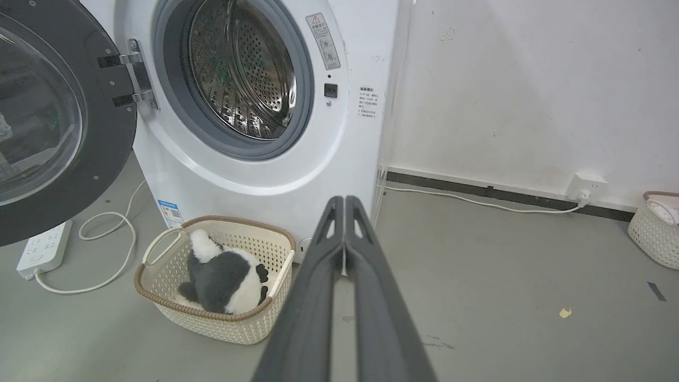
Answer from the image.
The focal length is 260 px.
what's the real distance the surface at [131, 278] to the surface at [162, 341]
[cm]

23cm

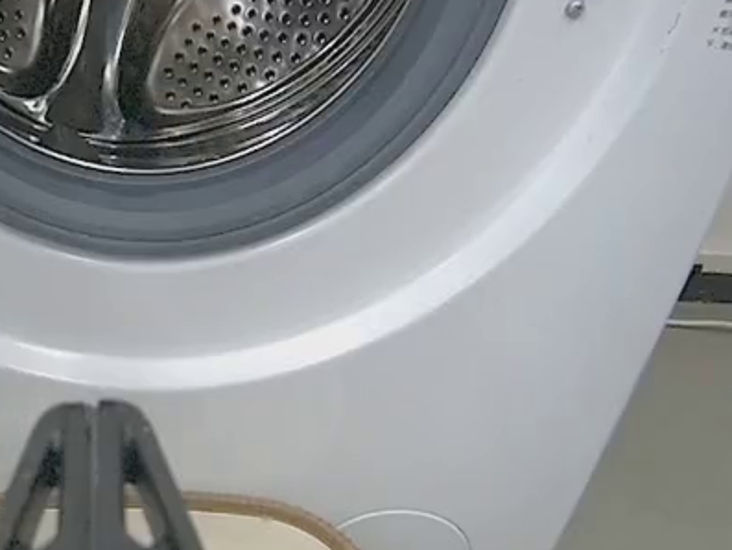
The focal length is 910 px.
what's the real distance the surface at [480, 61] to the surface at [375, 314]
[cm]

14cm

